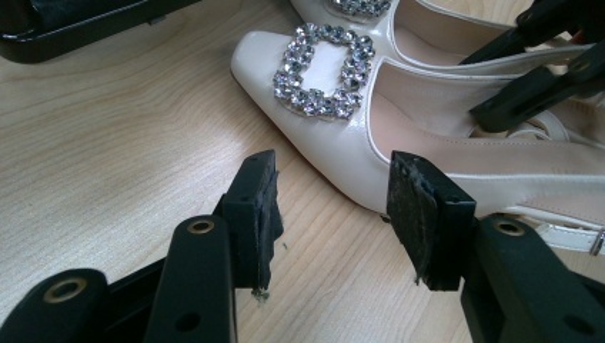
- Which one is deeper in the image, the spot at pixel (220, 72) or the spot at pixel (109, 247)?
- The spot at pixel (220, 72).
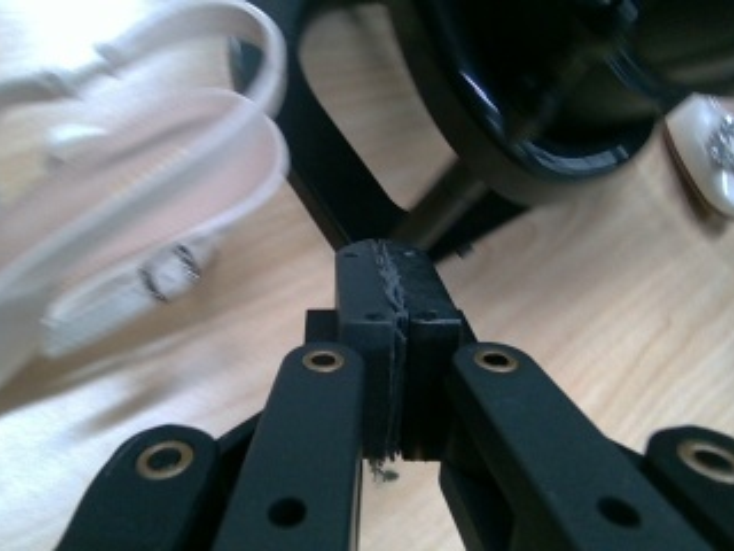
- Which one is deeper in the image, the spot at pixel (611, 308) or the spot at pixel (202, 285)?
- The spot at pixel (611, 308).
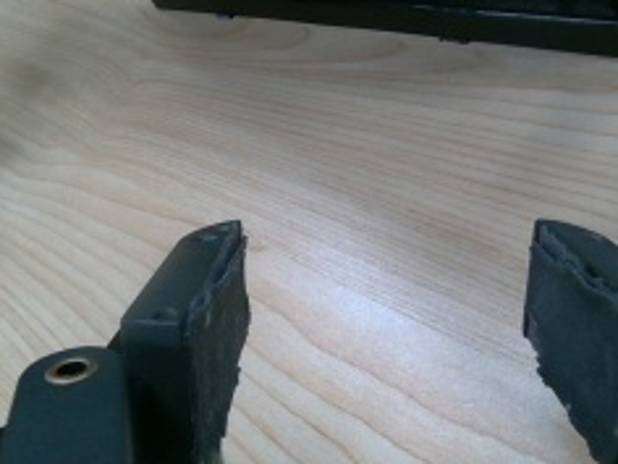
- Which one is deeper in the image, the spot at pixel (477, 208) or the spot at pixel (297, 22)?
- The spot at pixel (297, 22).
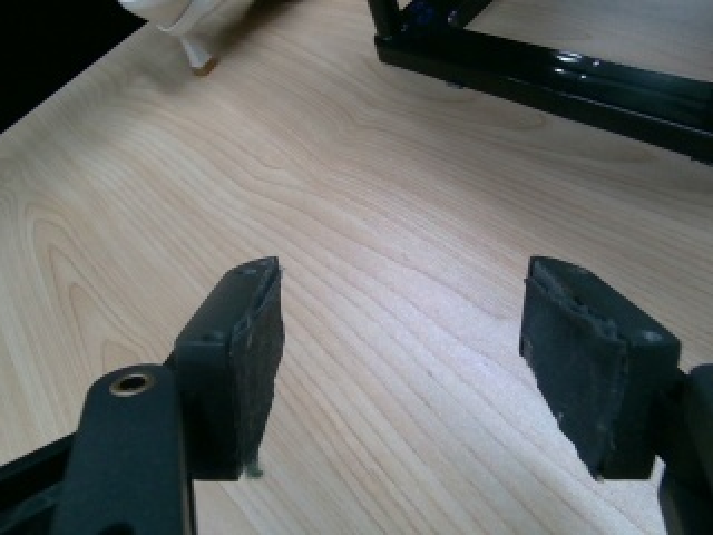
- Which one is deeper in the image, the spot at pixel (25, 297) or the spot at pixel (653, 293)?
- The spot at pixel (25, 297).
